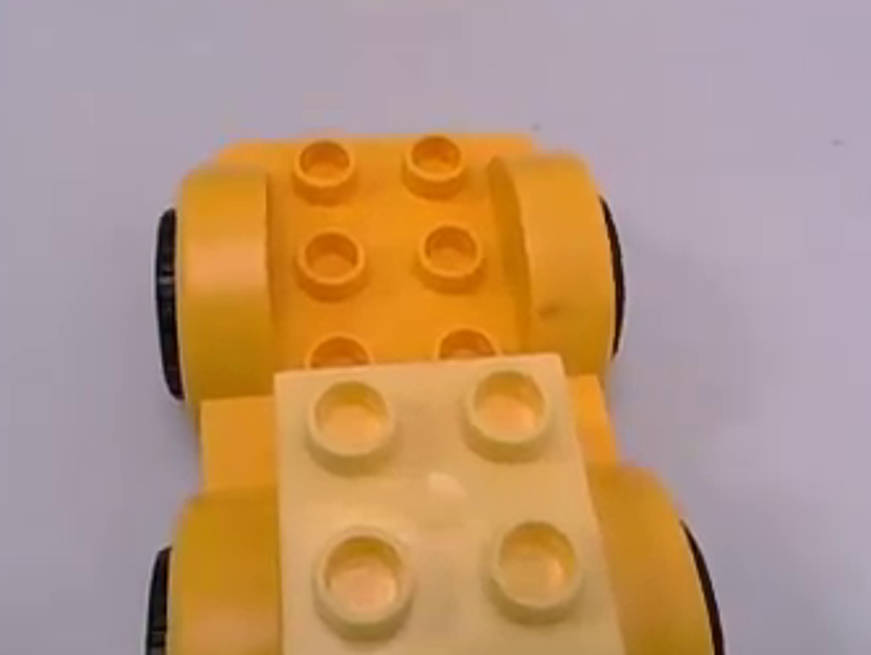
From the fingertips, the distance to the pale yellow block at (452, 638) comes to 0.2 in.
